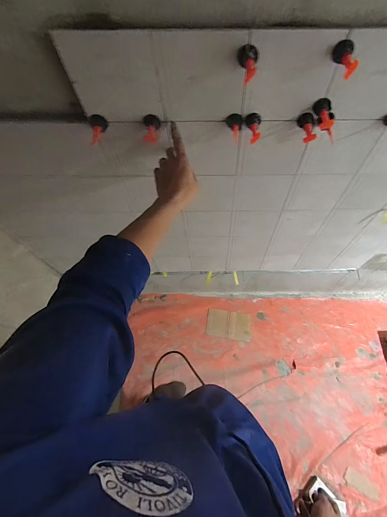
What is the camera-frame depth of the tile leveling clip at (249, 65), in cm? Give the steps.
Opposite edges: (241, 46), (252, 78)
Real size parallel to the image plane ~ 5.5 cm
Apparent size = sqrt((252 - 241)**2 + (78 - 46)**2) = 34 px
Focal length ~ 270 px
Depth = focal length * real size / apparent size = 270 * 5.5 / 34 = 43.7 cm
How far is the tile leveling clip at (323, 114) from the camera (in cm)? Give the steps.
Opposite edges: (321, 98), (326, 127)
Real size parallel to the image plane ~ 5.5 cm
Apparent size = sqrt((326 - 321)**2 + (127 - 98)**2) = 29 px
Depth = focal length * real size / apparent size = 270 * 5.5 / 29 = 51.2 cm
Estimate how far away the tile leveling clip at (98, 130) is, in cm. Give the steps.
Opposite edges: (91, 114), (96, 143)
Real size parallel to the image plane ~ 5.7 cm
Apparent size = sqrt((96 - 91)**2 + (143 - 114)**2) = 29 px
Depth = focal length * real size / apparent size = 270 * 5.7 / 29 = 53.1 cm
